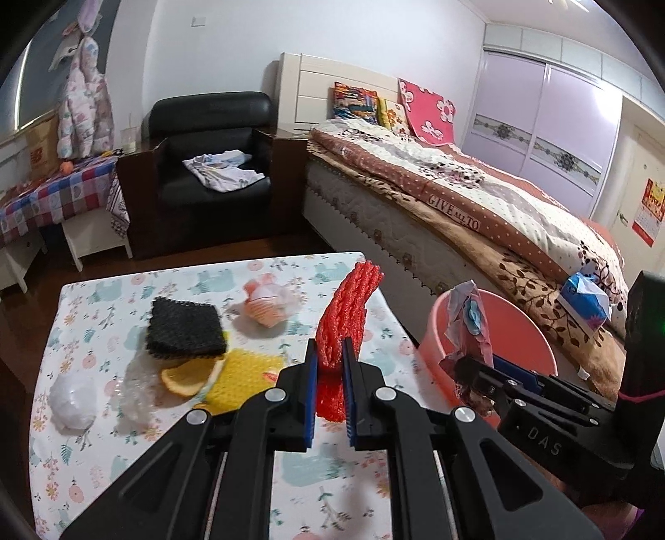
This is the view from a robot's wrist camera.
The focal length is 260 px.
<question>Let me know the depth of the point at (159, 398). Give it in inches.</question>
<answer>7.7in</answer>
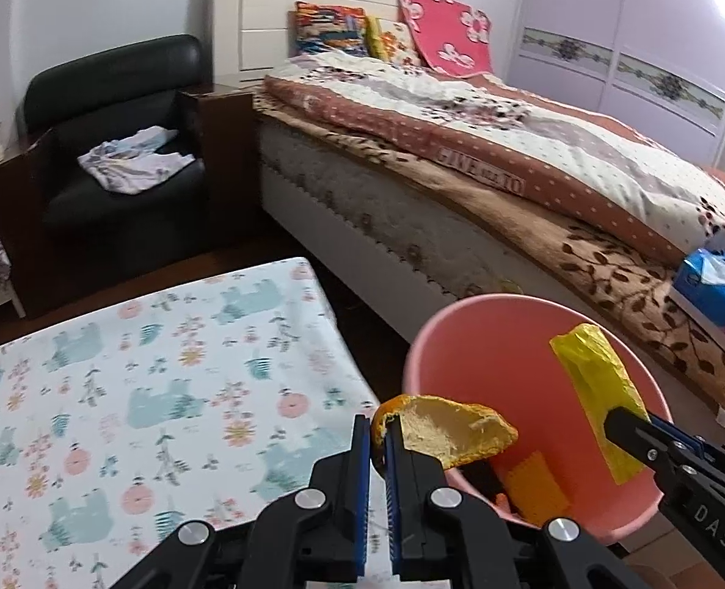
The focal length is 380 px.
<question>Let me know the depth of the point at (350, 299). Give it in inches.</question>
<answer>42.1in</answer>
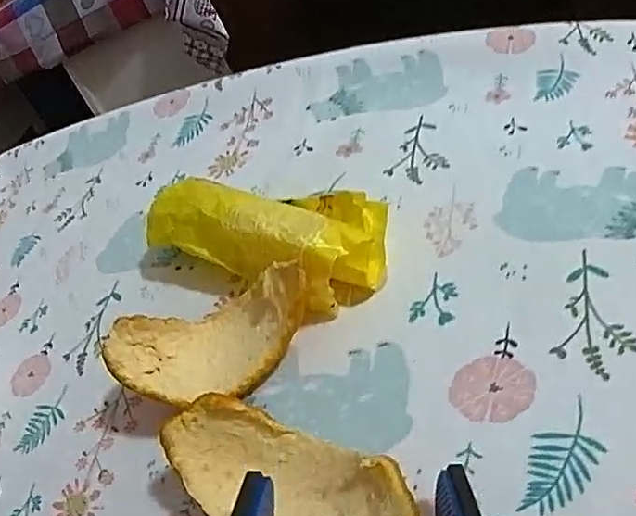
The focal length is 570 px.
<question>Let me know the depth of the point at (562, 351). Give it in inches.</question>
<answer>5.7in</answer>
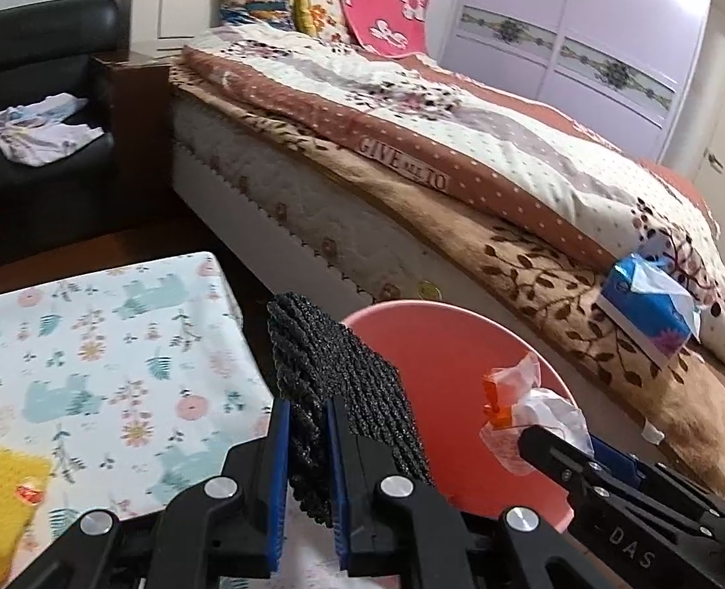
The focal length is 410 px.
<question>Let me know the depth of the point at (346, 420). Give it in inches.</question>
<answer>4.2in</answer>
